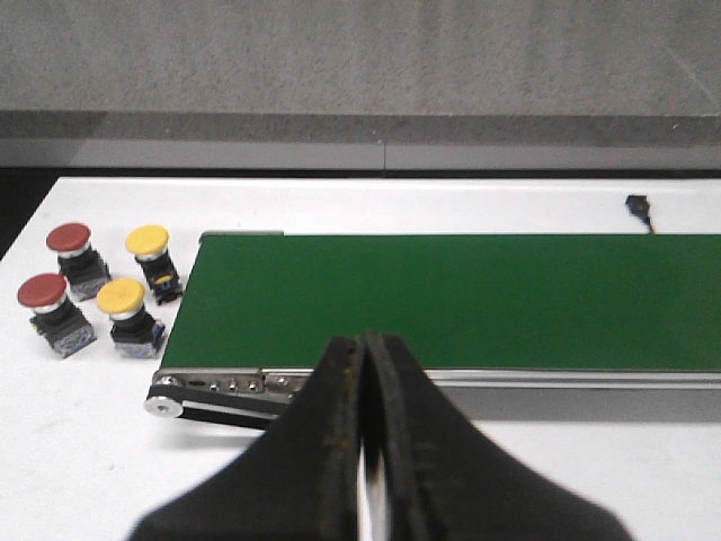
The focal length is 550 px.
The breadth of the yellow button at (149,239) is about 3.7 cm.
